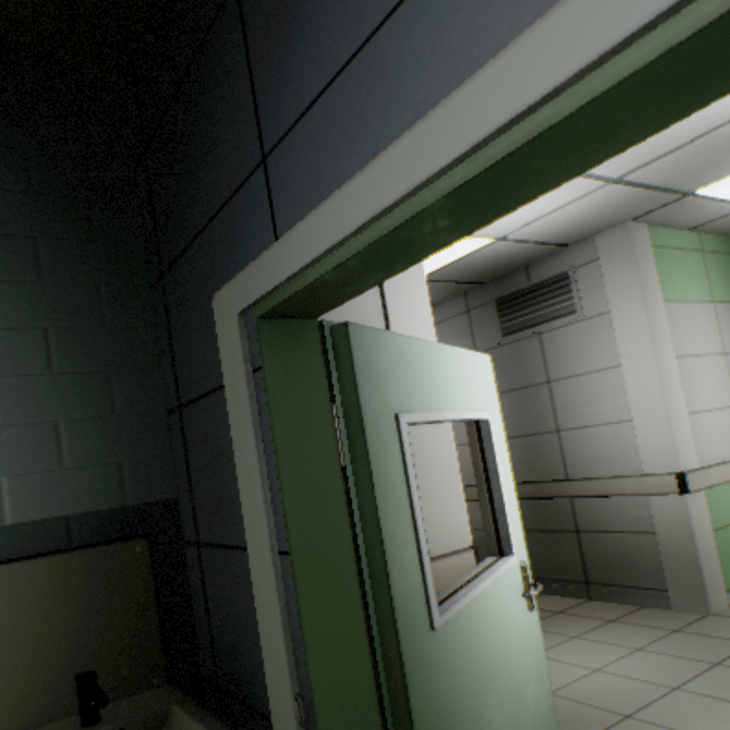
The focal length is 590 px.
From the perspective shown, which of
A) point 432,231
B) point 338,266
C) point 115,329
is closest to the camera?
point 432,231

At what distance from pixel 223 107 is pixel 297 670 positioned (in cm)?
152

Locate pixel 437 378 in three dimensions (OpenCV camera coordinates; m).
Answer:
(0.26, 0.06, 2.31)

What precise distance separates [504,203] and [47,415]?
159 centimetres

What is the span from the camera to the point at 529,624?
2690mm

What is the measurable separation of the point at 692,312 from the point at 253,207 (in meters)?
5.42

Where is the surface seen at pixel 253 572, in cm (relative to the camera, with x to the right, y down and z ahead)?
(-32, 59, 159)

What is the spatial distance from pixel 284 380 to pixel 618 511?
16.1 ft

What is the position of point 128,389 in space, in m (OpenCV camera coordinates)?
(-0.88, 0.09, 2.07)

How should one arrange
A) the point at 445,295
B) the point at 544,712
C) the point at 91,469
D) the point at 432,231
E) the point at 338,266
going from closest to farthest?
the point at 432,231 < the point at 338,266 < the point at 91,469 < the point at 544,712 < the point at 445,295

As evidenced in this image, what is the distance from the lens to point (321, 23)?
50.3 inches

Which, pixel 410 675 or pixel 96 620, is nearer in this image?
pixel 410 675

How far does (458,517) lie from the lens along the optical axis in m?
2.95

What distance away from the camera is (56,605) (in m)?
1.74

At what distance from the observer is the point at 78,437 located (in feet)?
6.31

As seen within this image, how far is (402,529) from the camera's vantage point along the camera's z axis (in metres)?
1.77

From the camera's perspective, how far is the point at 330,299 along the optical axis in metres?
1.52

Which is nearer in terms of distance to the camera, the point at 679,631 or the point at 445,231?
the point at 445,231

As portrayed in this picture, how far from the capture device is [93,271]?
82.3 inches

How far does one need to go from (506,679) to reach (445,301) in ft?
17.3

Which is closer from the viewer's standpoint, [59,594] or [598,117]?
[598,117]

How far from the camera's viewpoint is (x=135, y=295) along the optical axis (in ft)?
7.12

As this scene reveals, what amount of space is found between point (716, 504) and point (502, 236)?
2.93 metres
